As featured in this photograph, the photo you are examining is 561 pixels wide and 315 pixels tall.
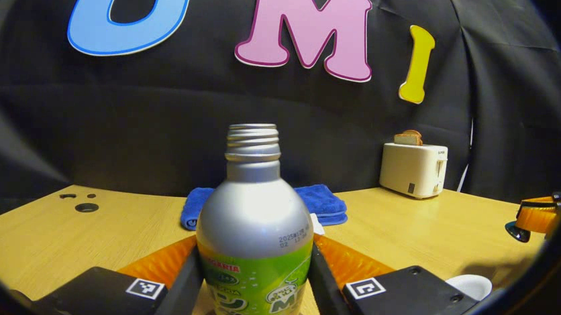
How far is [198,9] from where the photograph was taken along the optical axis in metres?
0.320

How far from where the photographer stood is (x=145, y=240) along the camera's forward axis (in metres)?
0.275

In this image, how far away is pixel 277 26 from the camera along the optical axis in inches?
15.35

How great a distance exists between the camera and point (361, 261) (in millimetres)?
98

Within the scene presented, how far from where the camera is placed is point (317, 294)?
8.8 centimetres

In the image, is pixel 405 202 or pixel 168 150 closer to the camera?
pixel 168 150

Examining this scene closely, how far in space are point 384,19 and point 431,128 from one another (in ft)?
1.708

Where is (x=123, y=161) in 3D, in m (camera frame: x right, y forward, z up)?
(-0.356, 0.397, -0.022)

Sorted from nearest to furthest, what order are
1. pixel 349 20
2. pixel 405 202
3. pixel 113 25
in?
pixel 113 25 → pixel 349 20 → pixel 405 202

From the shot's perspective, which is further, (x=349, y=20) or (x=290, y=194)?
(x=349, y=20)

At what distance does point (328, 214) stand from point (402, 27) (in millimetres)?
695

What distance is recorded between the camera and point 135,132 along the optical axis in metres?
0.379

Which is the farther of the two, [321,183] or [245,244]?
[321,183]

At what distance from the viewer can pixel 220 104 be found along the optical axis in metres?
0.424

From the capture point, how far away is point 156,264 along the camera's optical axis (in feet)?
0.284

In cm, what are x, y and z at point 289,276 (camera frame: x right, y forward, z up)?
(0.6, 9.4, -6.9)

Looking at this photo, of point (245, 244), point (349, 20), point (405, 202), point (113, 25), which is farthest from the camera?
point (405, 202)

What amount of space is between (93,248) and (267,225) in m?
0.320

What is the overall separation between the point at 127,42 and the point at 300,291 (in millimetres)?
509

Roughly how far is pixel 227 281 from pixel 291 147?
0.452 m

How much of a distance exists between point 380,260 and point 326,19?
1.912ft

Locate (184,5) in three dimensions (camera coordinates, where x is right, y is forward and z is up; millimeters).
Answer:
(-191, 302, 356)

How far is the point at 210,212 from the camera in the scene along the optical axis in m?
0.095
